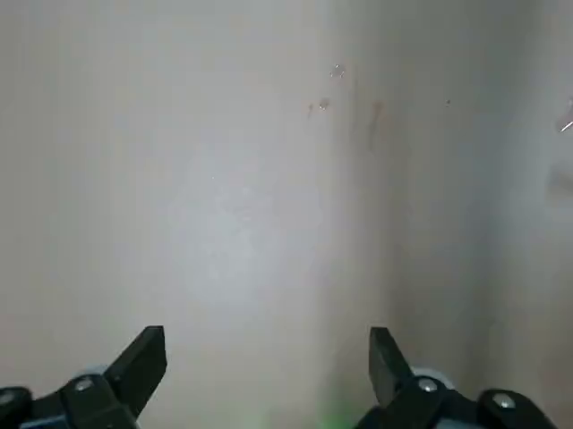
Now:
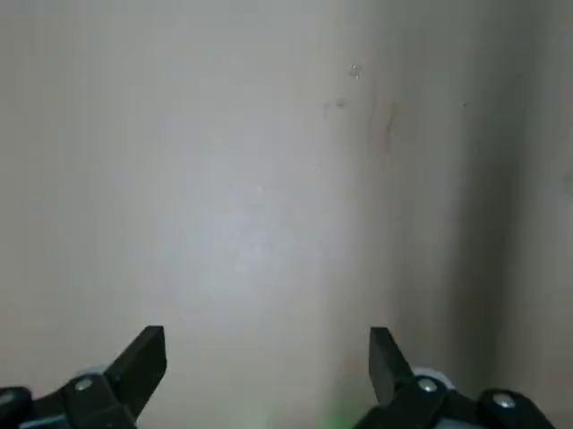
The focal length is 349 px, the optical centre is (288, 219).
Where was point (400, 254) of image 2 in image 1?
[390, 253]
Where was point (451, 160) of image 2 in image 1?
[438, 157]
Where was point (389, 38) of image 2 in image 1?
[371, 37]
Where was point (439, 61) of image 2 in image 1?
[422, 58]
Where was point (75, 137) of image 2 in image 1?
[60, 145]
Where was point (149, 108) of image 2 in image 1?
[133, 114]
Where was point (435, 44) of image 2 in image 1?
[417, 41]
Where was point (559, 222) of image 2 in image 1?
[547, 217]
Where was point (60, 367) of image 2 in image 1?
[53, 376]
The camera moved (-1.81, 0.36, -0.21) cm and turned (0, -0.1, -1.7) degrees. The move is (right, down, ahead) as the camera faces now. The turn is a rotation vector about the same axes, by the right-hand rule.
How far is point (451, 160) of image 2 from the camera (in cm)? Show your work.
Match in image 1: (438, 157)
Lens distortion: small
With the camera's turn undone = (438, 157) rotated by (0, 0.1, 1.7) degrees = (440, 161)
Disparity in x = 440 - 451 = -11 px
Pixels from centre = 440 - 288 = 152 px
Depth = (focal length × move right - pixels from centre × move ahead) / disparity = (349 × (-1.81) - 152 × (-0.21)) / (-11) = (-631.69 - (-31.92)) / (-11) = -599.77 / (-11) = 54.5 cm
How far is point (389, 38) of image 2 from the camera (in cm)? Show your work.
Match in image 1: (371, 37)
Lens distortion: small
With the camera's turn undone = (371, 37) rotated by (0, 0.1, 1.7) degrees = (377, 39)
Disparity in x = 377 - 389 = -12 px
Pixels from centre = 377 - 288 = 89 px
Depth = (focal length × move right - pixels from centre × move ahead) / disparity = (349 × (-1.81) - 89 × (-0.21)) / (-12) = (-631.69 - (-18.69)) / (-12) = -613 / (-12) = 51.1 cm
